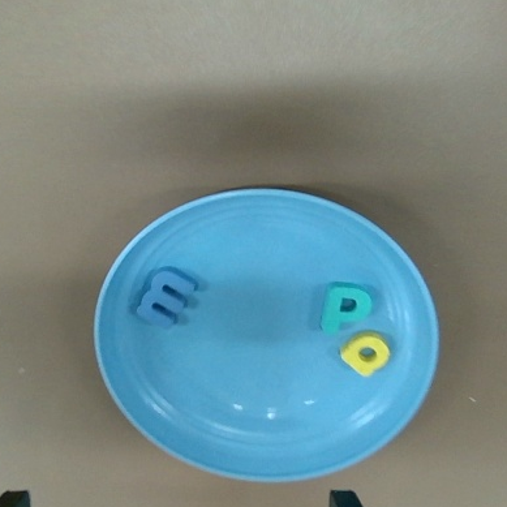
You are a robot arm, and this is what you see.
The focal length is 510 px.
The physical width of the blue plate comes out to 195 mm.
Seen from the camera, the blue plate lies at a depth of 329 mm.
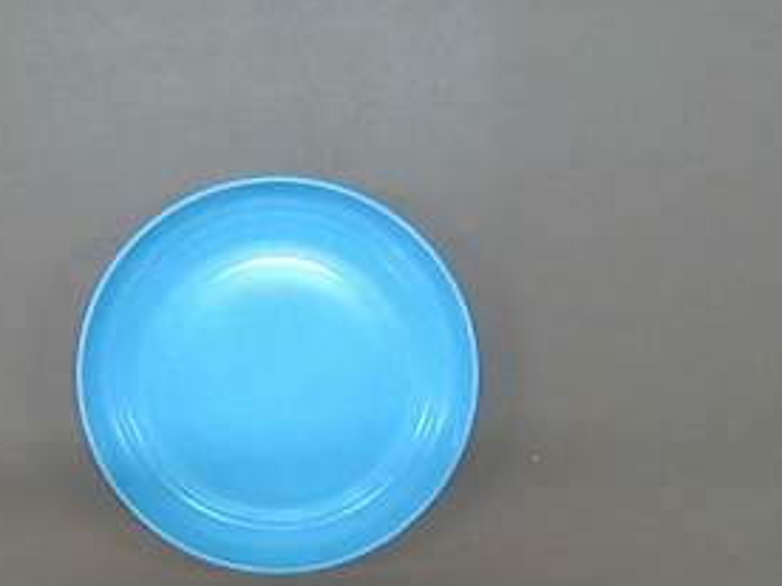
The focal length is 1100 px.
Seen from the camera, the blue plate lies at a depth of 557 mm.
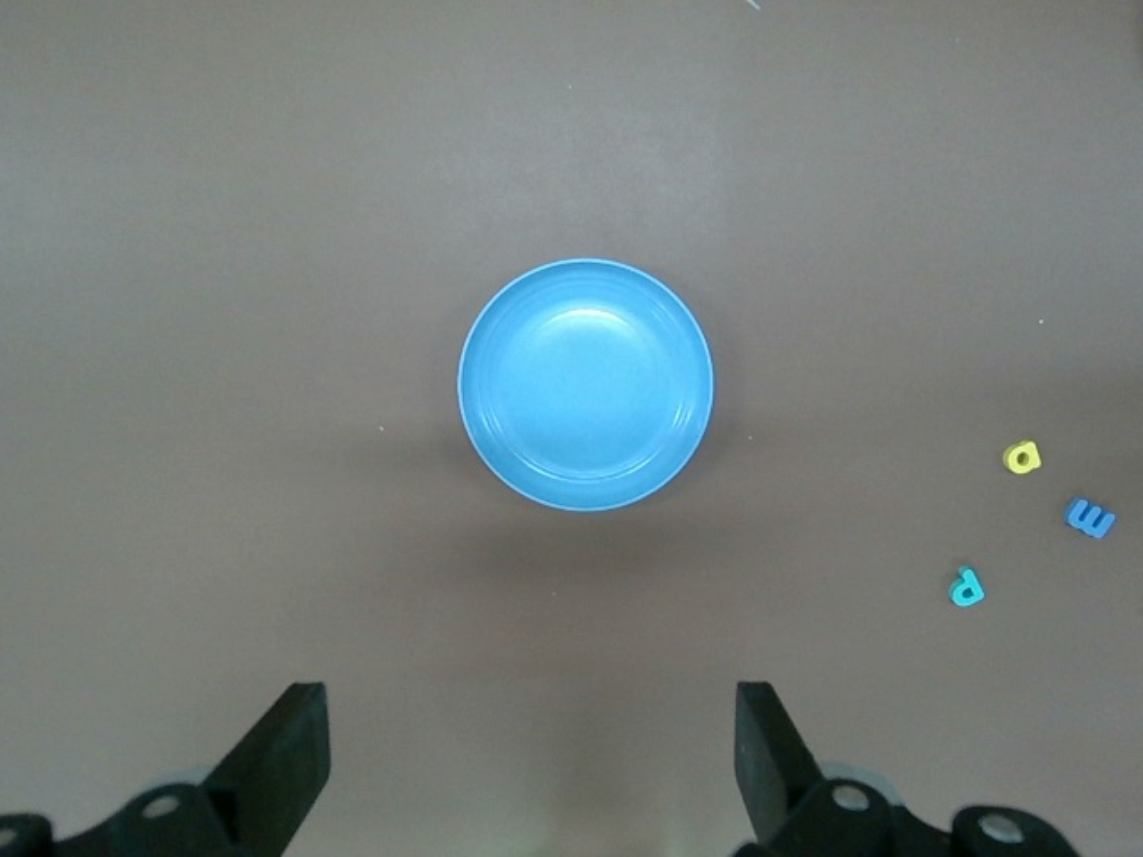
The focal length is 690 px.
Seen from the camera, the blue plate lies at a depth of 554 mm.
